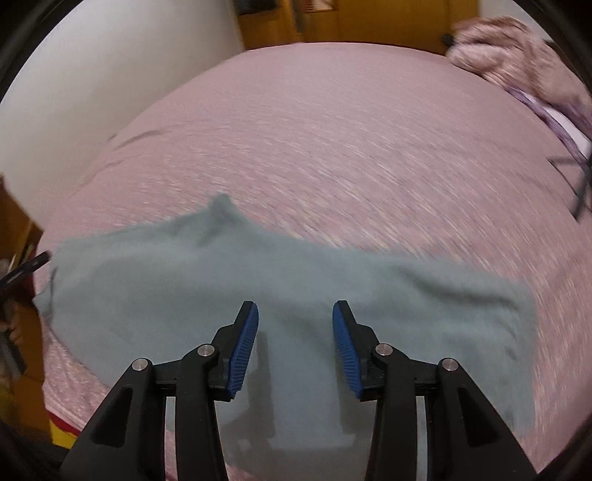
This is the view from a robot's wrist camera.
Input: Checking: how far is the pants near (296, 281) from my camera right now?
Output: 6.3 in
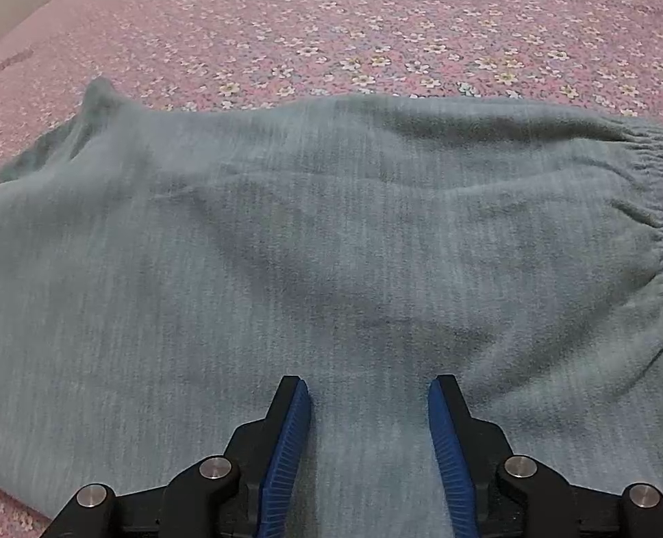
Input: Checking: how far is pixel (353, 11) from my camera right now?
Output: 9.5 in
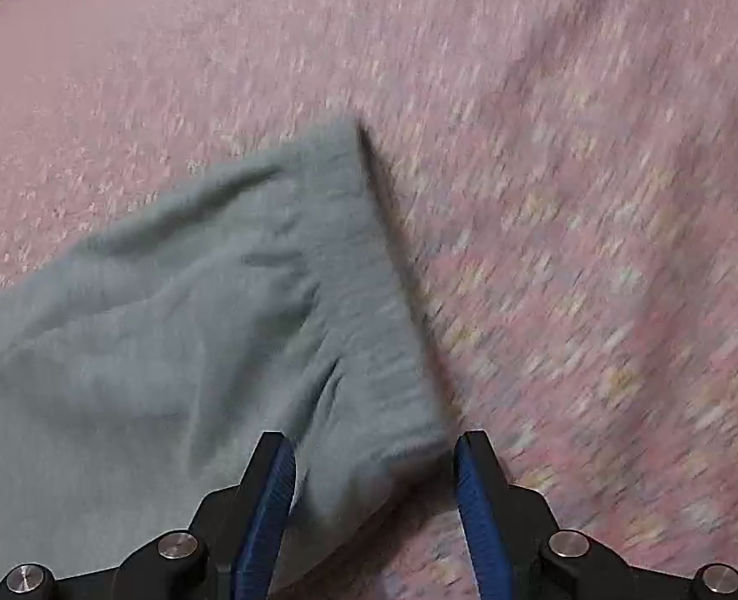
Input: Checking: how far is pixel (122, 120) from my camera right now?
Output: 10.0 in
